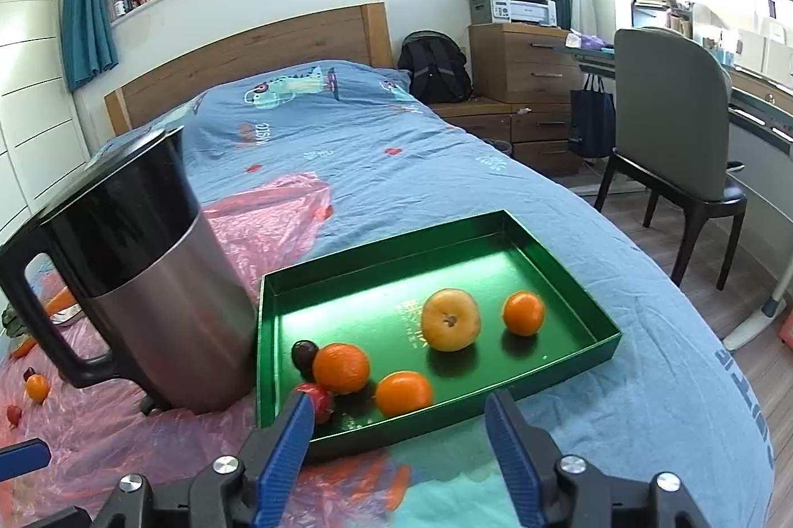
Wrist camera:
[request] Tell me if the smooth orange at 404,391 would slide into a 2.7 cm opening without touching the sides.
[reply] No
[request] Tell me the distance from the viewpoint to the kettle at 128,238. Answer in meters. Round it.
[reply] ~0.18 m
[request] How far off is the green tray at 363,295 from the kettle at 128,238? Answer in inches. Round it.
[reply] ~10 in
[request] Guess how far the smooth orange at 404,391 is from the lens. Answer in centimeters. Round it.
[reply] ~24 cm
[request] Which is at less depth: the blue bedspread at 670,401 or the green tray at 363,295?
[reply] The blue bedspread
